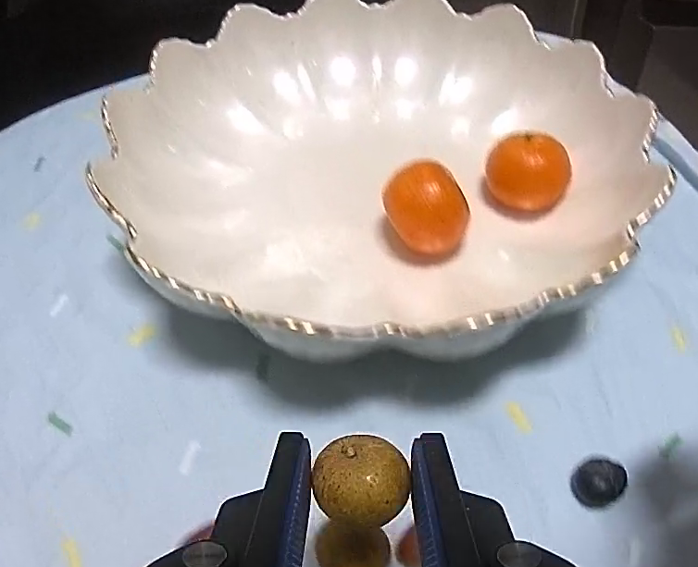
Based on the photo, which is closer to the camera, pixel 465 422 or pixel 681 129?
pixel 465 422

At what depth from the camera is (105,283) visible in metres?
0.281

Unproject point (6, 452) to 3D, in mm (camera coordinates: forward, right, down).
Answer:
(216, -156, 75)

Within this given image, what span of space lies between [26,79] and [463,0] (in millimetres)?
527

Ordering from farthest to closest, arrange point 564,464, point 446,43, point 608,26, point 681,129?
point 681,129 > point 608,26 > point 446,43 > point 564,464

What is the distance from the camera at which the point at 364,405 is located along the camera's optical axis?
9.22 inches

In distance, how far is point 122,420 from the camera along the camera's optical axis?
9.06 inches

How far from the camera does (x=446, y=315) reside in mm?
252

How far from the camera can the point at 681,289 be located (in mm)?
265

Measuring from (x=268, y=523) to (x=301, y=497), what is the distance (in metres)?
0.013

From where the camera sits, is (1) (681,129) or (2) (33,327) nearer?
(2) (33,327)

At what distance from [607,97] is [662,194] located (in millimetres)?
97

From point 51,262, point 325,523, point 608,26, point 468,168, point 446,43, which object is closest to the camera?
point 325,523

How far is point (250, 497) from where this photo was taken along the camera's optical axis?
0.324ft

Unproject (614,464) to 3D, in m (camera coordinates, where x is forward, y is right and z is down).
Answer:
(0.199, 0.105, 0.071)

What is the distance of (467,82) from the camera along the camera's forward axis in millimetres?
351

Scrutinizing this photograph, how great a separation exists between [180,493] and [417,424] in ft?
0.332

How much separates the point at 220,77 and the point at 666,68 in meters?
0.622

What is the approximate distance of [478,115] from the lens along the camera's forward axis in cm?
34.7

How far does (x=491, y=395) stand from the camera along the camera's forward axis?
0.236 metres

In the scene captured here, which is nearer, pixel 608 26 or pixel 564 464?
pixel 564 464

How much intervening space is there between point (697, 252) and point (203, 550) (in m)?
0.306

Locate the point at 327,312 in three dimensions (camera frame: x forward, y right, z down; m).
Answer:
(0.253, -0.010, 0.013)
